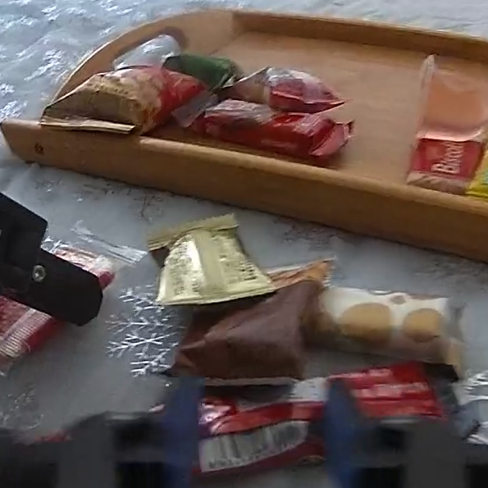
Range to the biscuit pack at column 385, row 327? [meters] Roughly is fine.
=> 0.20 meters.
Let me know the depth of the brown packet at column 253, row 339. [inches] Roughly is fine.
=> 7 inches.
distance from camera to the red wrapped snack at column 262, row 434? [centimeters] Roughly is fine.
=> 16 centimeters.
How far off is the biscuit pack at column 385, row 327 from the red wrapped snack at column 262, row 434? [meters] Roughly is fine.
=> 0.06 meters.
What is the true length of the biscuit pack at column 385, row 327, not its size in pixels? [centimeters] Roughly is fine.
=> 5 centimeters.
